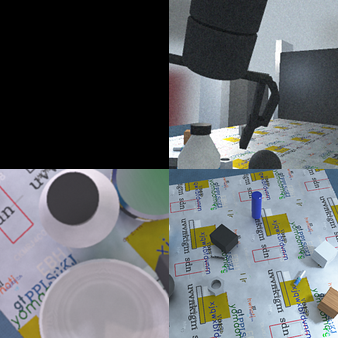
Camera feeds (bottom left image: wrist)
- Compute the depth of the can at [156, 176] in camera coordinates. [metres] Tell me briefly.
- The estimated depth of the can at [156, 176] from the camera is 0.244 m.
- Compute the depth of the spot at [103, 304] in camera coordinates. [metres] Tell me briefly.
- The estimated depth of the spot at [103, 304] from the camera is 0.286 m.
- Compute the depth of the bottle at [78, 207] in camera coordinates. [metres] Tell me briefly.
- The estimated depth of the bottle at [78, 207] from the camera is 0.137 m.
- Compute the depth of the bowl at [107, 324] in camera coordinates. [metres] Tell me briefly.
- The estimated depth of the bowl at [107, 324] from the camera is 0.288 m.
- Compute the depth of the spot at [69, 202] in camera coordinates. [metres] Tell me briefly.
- The estimated depth of the spot at [69, 202] from the camera is 0.137 m.
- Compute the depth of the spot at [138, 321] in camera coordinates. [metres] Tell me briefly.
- The estimated depth of the spot at [138, 321] from the camera is 0.285 m.
